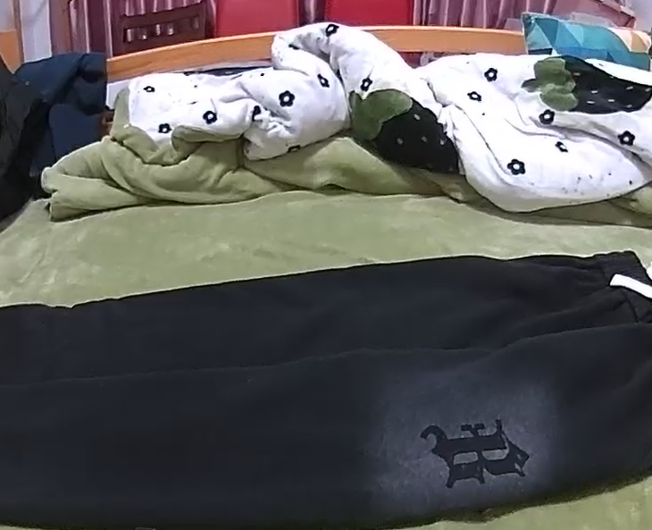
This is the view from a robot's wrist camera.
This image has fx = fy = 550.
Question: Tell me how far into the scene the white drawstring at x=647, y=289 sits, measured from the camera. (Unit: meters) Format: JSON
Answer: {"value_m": 0.480}

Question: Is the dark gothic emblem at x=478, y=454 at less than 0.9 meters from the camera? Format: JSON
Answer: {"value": true}

